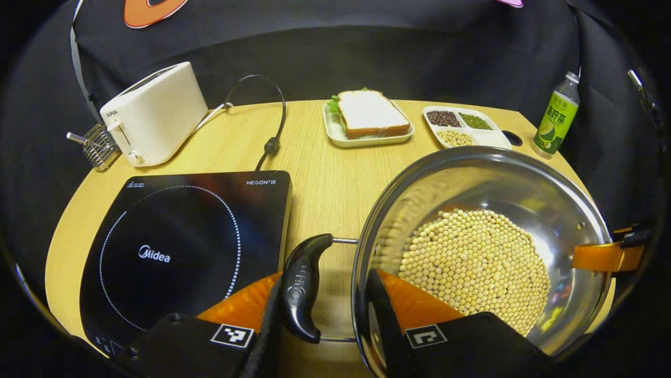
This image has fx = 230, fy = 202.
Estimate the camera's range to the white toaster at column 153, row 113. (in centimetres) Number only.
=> 26.2
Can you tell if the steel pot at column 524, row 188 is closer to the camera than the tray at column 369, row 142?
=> Yes
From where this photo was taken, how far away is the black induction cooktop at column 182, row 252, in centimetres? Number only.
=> 16.1
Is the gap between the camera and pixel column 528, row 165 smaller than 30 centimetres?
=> Yes
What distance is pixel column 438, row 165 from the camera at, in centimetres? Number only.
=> 17.4
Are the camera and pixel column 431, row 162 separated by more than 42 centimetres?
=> No
